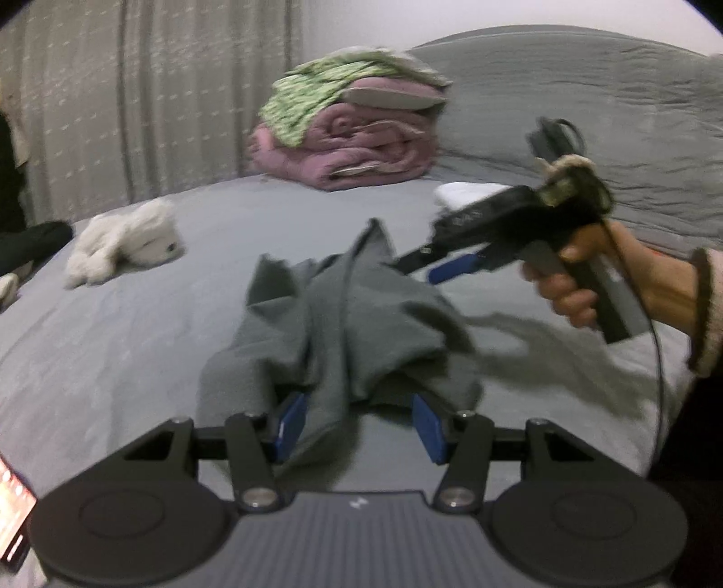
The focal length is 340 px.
Prompt: For the grey bed near <113, 344> and the crumpled grey garment near <344, 326>, whose distance to the camera is larger?
A. the grey bed
B. the crumpled grey garment
Response: A

Prompt: What's the range from the camera to the white plush dog near <122, 244>?
A. 104mm
B. 224mm
C. 487mm
D. 48mm
Response: C

Prompt: Which has the lower depth value, point <201, 85> or point <381, 404>?
A. point <381, 404>
B. point <201, 85>
Response: A

Prompt: Give me the range from the camera to point <223, 138>.
A. 2001mm
B. 1267mm
Response: A

Prompt: Could you estimate how far point <143, 402> is from the camera?
A. 43mm
B. 139mm
C. 77mm
D. 250mm
Response: D

Prompt: If I'm looking through this camera, how far away is point <364, 339>?
A. 226mm
B. 482mm
Response: A

